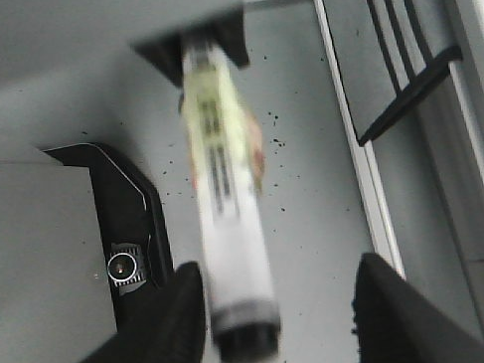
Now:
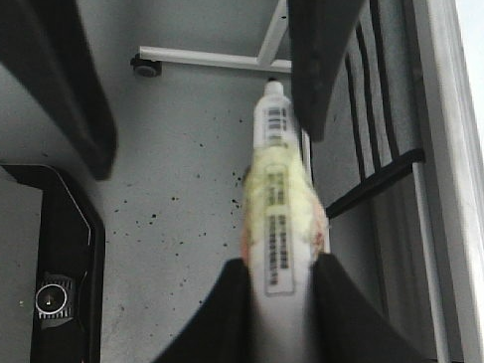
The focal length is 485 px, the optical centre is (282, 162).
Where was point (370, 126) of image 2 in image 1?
[395, 33]
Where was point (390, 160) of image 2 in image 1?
[423, 66]
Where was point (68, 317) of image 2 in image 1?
[142, 280]
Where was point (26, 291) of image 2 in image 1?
[97, 265]
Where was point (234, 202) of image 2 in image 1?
[275, 141]
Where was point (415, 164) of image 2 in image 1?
[452, 63]
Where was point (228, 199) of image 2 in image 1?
[269, 139]
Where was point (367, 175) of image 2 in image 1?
[402, 87]
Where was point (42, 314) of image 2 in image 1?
[117, 282]
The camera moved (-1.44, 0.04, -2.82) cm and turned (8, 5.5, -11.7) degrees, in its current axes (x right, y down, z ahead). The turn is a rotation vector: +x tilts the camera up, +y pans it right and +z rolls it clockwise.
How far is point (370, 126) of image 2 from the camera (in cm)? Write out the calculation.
In image 1: (395, 33)
Lens distortion: small
With the camera's turn undone = (395, 33) rotated by (-8, -5.5, 11.7) degrees = (361, 124)
Shift in x = 361 - 370 = -9 px, too small to triangulate
Depth by eye ~ 51.5 cm
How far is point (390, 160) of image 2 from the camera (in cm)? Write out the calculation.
In image 1: (423, 66)
Lens distortion: small
With the camera's turn undone = (423, 66) rotated by (-8, -5.5, 11.7) degrees = (381, 161)
Shift in x = 381 - 390 = -9 px, too small to triangulate
Depth by eye ~ 47.2 cm
